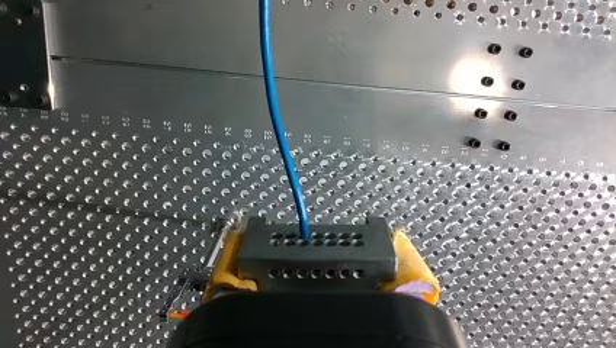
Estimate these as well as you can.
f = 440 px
Query: What's the as-the-crow-flies distance from point (432, 190) to point (541, 273)? Answer in cm. Digits only.
Result: 16.2
Query: Does point (432, 190) fall at a range of less than 100 centimeters from the camera?
Result: yes
Query: Does the gap between the lens and point (121, 151) exceed 30 centimeters?
Result: yes
Query: I'd like the distance from the camera to point (576, 141). Answer in cm. Digits only.
Result: 44.2
